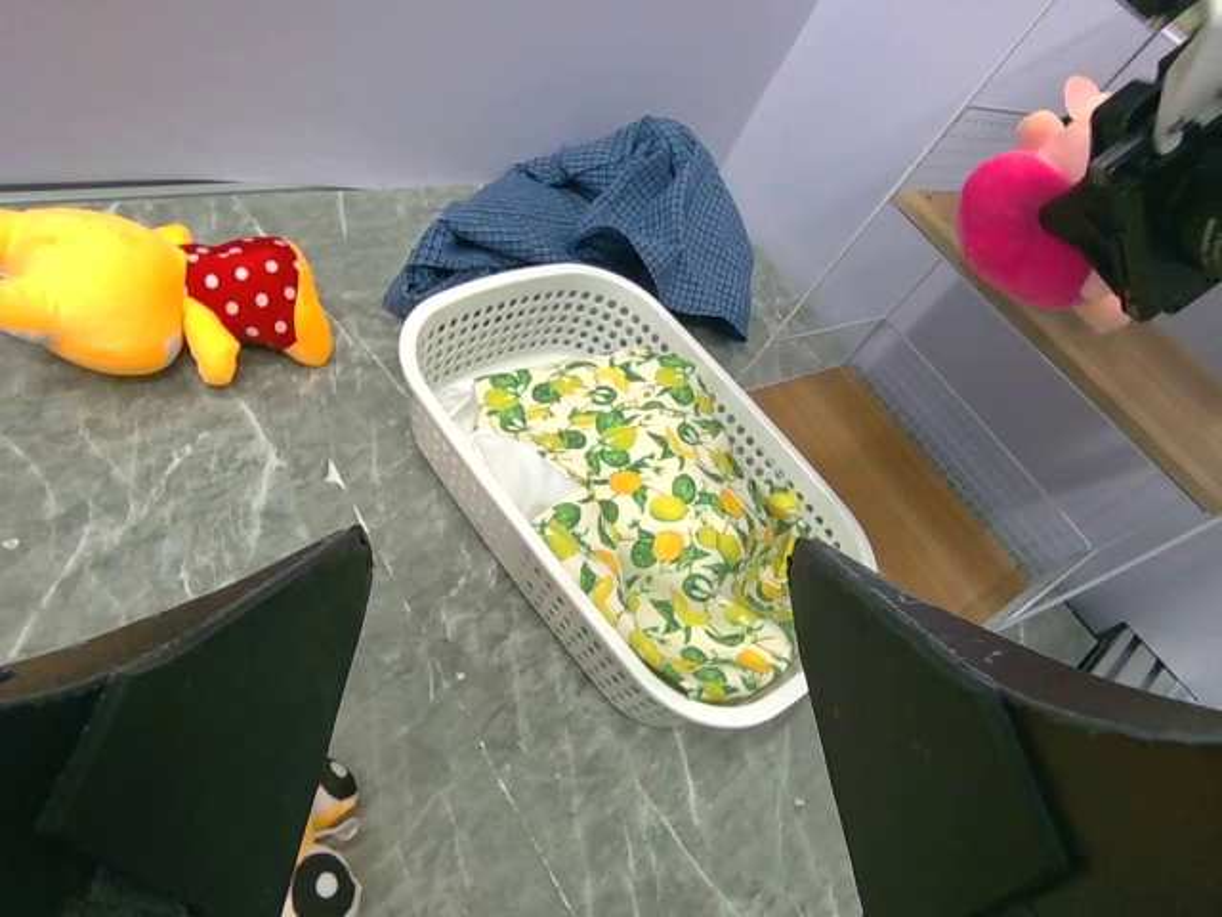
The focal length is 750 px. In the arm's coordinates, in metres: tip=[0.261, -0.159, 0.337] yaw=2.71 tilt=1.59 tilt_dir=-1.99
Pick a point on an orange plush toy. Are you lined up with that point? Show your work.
Orange plush toy: pixel (107, 291)
Spot straight below the gripper: (355, 880)
Gap right in the image ≈ -0.218 m
Gap up in the image ≈ 0.270 m
Image right, in the arm's axes = (cos(yaw), sin(yaw)) = (cos(2.71), sin(2.71)) = (-0.908, 0.418)
Image up, in the arm's axes = (-sin(yaw), cos(yaw)) = (-0.418, -0.908)
Move = gap right * image right + gap up * image up = -0.218 * (-0.908, 0.418) + 0.270 * (-0.418, -0.908) = (0.085, -0.336) m
New position = tip + move = (0.261, -0.159) + (0.085, -0.336) = (0.346, -0.495) m
Length of the move = sqrt(0.085^2 + (-0.336)^2) = 0.347 m
Lined up (within 0.02 m)? 0.347 >= 0.02, so no
